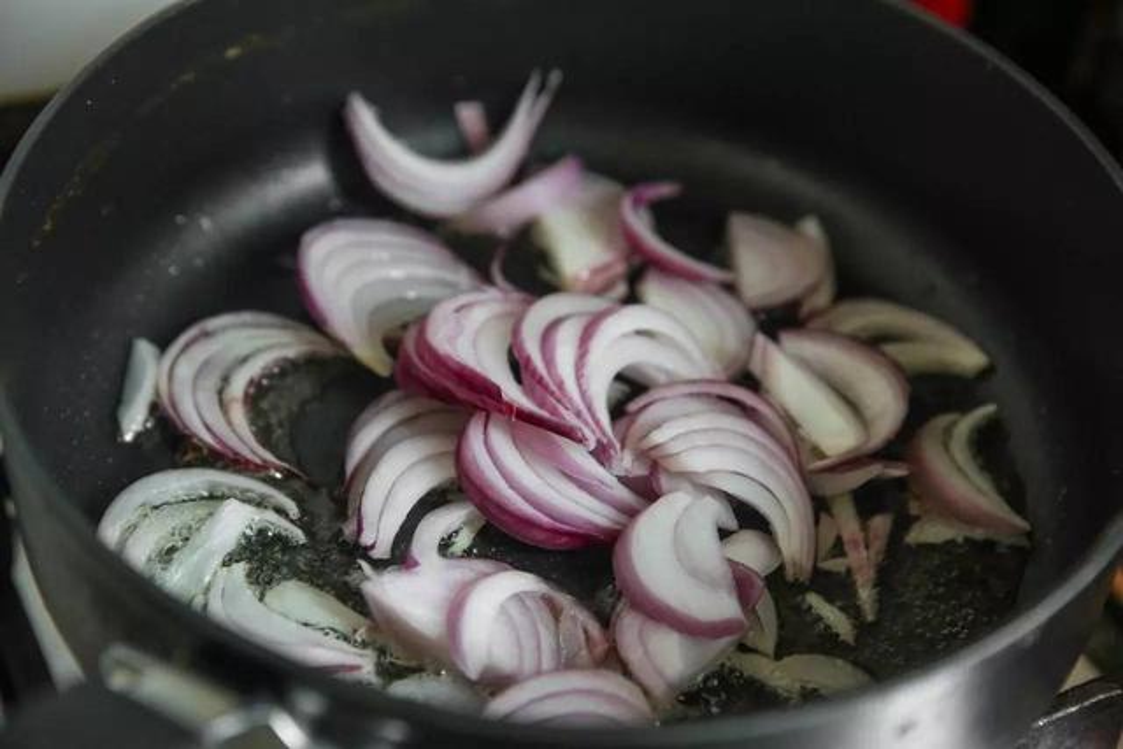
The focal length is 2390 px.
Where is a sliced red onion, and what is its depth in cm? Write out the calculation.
Location: (446, 176)
Edge pixels: (365, 171), (532, 137)
Span in pixels = √((532 - 365)² + (171 - 137)²) = 170 px
True span ≈ 4.8 cm
Depth = focal length · true span / span in pixels = 2390 · 4.8 / 170 = 67.5 cm
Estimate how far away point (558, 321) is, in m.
0.620
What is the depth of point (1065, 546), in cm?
60.6
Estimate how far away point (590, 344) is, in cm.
61.3
